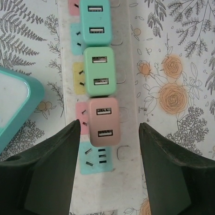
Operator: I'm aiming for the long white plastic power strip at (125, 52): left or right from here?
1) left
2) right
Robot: 2
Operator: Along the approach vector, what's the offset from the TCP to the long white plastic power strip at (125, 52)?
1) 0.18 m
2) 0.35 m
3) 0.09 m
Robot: 3
